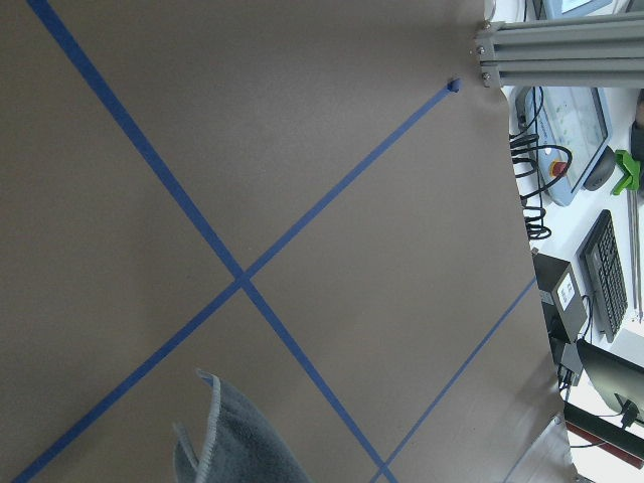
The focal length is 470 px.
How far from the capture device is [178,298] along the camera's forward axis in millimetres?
389

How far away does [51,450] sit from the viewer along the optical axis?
1.164ft

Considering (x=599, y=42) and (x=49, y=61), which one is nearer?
(x=49, y=61)

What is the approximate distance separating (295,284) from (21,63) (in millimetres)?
282

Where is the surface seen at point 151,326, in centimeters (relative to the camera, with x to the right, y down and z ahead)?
(-13.9, 6.7, 38.1)

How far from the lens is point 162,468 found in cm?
42.3

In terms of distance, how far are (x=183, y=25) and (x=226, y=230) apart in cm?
16.1

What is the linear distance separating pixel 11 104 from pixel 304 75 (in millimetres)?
223

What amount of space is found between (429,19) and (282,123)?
0.207 meters

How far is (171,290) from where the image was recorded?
0.384m

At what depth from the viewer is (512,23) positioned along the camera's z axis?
1.648ft

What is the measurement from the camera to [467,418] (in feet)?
2.514

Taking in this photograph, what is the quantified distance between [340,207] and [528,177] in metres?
0.509

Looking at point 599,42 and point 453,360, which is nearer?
point 599,42

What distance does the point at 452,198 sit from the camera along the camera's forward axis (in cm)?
58.7

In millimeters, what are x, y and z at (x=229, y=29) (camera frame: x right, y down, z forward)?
(-71, -164, 358)

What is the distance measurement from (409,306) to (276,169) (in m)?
0.270

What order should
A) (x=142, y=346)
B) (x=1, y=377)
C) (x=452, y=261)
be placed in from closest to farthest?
(x=1, y=377)
(x=142, y=346)
(x=452, y=261)

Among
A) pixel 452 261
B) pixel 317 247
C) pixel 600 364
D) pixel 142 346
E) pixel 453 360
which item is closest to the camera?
pixel 142 346

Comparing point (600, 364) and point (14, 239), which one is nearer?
point (14, 239)

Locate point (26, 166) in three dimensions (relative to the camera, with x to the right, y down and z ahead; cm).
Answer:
(-18.9, -5.0, 29.9)

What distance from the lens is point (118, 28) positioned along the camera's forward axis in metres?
0.311

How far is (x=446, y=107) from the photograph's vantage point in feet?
1.755
